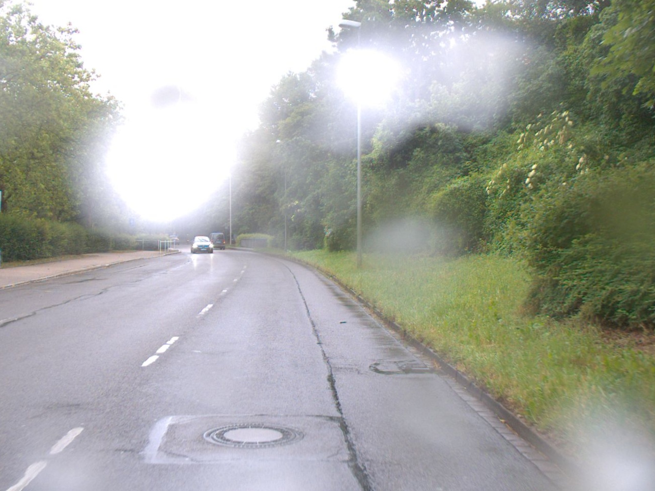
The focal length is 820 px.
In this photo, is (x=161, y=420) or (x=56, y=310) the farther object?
(x=56, y=310)

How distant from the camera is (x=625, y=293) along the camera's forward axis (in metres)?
9.92

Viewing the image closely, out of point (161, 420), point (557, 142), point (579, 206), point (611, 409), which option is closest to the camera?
point (611, 409)

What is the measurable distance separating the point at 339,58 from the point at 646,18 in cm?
4972

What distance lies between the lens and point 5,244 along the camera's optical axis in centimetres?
4162

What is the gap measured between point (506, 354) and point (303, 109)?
54672 mm

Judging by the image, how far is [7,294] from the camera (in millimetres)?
23032

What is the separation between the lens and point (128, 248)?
7138cm

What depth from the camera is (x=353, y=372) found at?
9.43 metres

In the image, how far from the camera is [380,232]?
4327cm

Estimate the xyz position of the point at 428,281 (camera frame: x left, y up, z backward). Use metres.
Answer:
(-2.41, -0.82, -19.63)

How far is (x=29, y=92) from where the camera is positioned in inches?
1432

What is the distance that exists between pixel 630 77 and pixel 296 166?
5488cm

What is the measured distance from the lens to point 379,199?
4145 centimetres

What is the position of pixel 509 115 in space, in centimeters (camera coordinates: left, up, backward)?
(-886, 603, -4024)

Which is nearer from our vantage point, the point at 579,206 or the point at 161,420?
the point at 161,420

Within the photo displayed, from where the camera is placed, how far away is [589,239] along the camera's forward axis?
37.6ft

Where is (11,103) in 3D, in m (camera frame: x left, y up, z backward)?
(14.04, 6.01, -36.08)

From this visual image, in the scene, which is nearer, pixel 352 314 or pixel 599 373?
pixel 599 373

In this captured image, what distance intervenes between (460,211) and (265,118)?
4357 cm

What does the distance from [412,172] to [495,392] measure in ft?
108

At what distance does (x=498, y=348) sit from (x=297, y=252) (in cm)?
4888

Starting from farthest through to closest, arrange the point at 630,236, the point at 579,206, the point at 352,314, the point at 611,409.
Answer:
the point at 352,314, the point at 579,206, the point at 630,236, the point at 611,409
